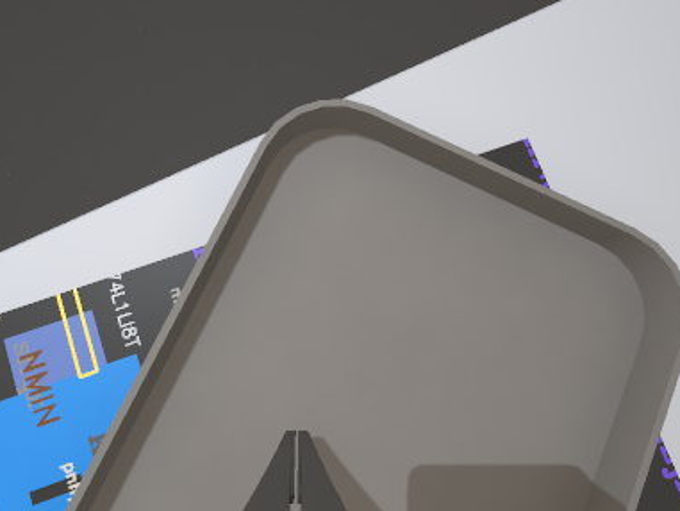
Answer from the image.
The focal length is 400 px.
Query: how far behind the point at 534,47, depth-wise, is the point at 41,150? In centimetres, please. Format: JSON
Result: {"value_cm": 67.4}
Query: Distance of the tray at pixel 406,374 from the lens? In centimetres, please. Format: JSON
Result: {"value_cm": 20.0}
Query: For this image, is the camera closer to the point at 629,302 or not, when compared with the point at 200,342? Format: JSON
Result: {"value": false}
Query: I'd like the distance from the camera to the point at 434,336. In centimetres, please. Format: JSON
Result: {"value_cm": 20.5}
Query: what depth is the point at 159,270 at
In centimetres, please. Format: JSON
Result: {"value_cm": 19.7}
Query: Does the point at 464,213 sit beyond the 30 centimetres mark from the camera? Format: JSON
Result: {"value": false}
Query: How far apart, point to point, are the point at 534,47 and the tray at pixel 406,374? In centimetres, please. Format: JSON
Result: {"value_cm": 20.2}
